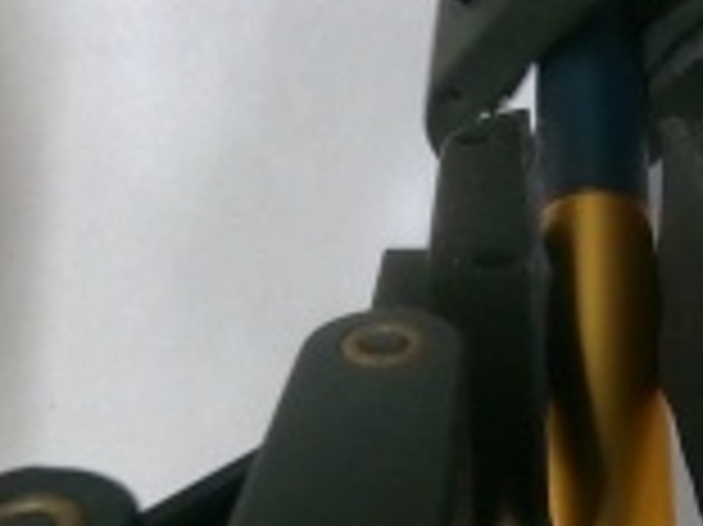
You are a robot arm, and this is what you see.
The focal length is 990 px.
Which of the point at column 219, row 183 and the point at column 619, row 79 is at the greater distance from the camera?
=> the point at column 219, row 183
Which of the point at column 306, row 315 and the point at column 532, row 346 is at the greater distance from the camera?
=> the point at column 306, row 315
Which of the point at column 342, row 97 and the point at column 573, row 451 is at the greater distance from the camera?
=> the point at column 342, row 97
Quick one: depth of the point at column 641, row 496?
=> roughly 9.0 centimetres
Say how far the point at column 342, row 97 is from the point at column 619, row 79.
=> roughly 8.4 centimetres
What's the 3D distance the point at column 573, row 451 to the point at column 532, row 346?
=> roughly 1.6 centimetres
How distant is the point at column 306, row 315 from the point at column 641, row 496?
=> roughly 10.4 centimetres
